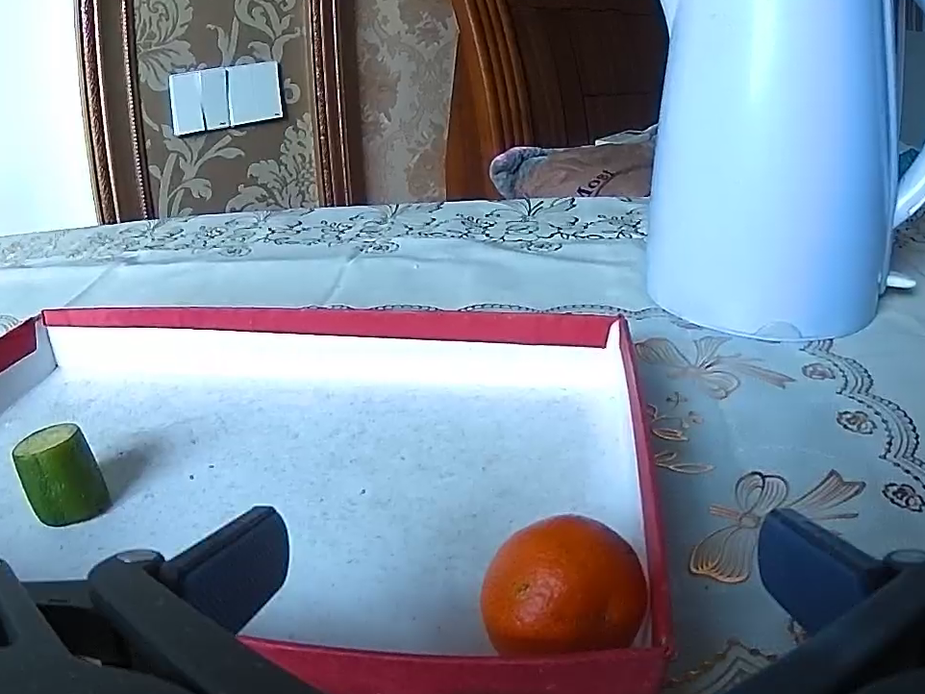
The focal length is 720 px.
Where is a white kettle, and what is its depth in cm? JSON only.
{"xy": [776, 196], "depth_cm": 36.2}
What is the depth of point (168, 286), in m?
0.466
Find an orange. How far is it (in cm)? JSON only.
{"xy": [562, 586], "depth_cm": 16.3}
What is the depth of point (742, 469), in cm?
26.6
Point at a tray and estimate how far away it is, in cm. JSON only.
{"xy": [402, 439], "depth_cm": 28.7}
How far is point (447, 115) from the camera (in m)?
1.303
